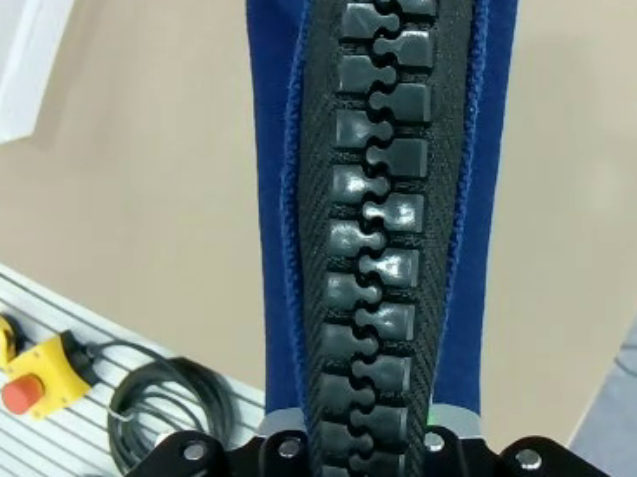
* **sensor-to-pouch at (380, 118) distance (millimeters):** 74
* **the desk at (597, 32) depth value (millimeters):** 412
* **the pouch at (380, 118) ↔ pixel (35, 255) distance (millimeters):** 518
* **3D dist pixel (245, 203) to the desk at (597, 32) (millimeters):** 295
* **pixel (35, 255) z distance from camera (millimeters):** 522
* **pixel (547, 115) z-depth (millimeters):** 430
* **depth of pixel (132, 215) (millimeters):** 498
* **farther target (pixel (59, 451), pixel (245, 203)):** pixel (59, 451)
